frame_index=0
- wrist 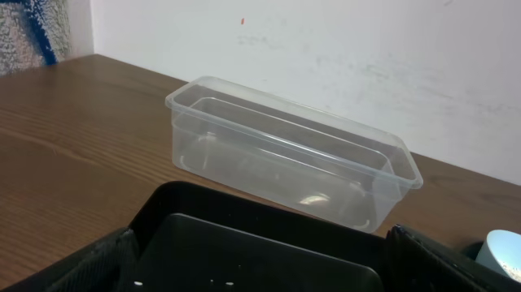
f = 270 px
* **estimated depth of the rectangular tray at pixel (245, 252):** 277 millimetres
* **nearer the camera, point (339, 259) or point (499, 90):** point (339, 259)
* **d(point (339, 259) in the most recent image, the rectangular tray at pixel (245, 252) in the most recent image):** 108 millimetres
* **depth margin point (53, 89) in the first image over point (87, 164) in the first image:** 133 millimetres
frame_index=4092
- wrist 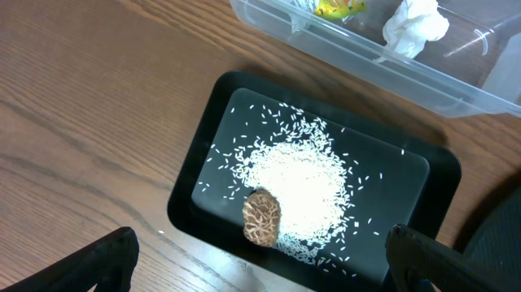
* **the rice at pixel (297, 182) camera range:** 312 millimetres
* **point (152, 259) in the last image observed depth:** 332 millimetres
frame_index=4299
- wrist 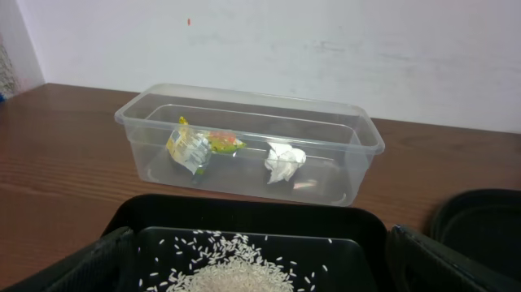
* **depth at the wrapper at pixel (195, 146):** 310 millimetres
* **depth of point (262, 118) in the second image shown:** 320 millimetres
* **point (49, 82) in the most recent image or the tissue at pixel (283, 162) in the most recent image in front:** the tissue at pixel (283, 162) in the most recent image
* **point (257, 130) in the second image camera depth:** 320 millimetres
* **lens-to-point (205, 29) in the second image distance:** 333 millimetres
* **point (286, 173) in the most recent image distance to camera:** 320 millimetres
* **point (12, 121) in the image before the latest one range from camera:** 357 millimetres
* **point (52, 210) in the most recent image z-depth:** 306 millimetres
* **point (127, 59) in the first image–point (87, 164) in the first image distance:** 402 millimetres
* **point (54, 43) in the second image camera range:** 354 millimetres
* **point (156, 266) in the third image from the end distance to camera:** 241 millimetres
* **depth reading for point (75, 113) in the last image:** 514 millimetres
